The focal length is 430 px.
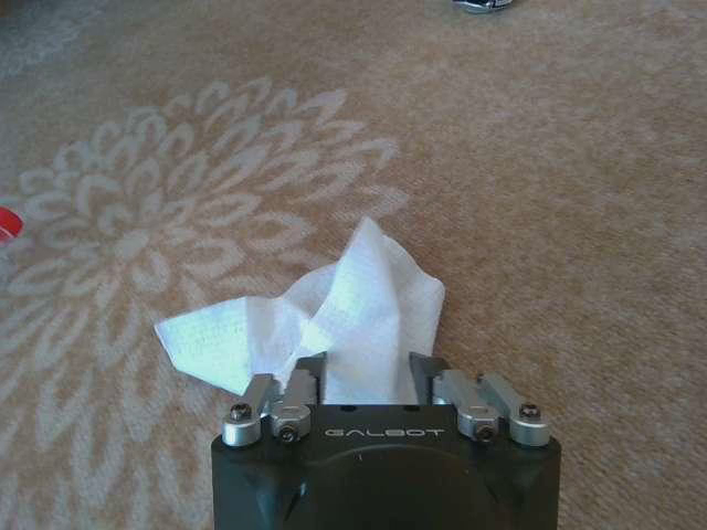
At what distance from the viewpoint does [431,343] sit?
233 mm

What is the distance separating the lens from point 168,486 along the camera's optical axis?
0.757 ft

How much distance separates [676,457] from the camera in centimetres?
18.8

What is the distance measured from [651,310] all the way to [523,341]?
67 mm

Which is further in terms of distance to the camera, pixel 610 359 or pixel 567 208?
pixel 567 208

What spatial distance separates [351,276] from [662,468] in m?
0.17

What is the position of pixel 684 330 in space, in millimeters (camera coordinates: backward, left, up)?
(-213, -168, -31)

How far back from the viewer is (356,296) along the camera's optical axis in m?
0.23

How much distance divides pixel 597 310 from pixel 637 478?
0.266 feet

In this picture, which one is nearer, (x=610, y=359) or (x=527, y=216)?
(x=610, y=359)

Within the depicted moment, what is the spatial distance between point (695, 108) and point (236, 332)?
330mm

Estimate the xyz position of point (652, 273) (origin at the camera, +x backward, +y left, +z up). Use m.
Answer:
(-0.232, -0.165, -0.003)

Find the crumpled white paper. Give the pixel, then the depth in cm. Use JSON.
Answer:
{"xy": [331, 314], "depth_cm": 23.3}

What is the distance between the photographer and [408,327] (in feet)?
0.77

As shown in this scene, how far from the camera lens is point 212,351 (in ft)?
0.82

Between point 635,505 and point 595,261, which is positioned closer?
point 635,505

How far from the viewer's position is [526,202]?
27.6 centimetres

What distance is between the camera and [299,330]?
0.24 metres
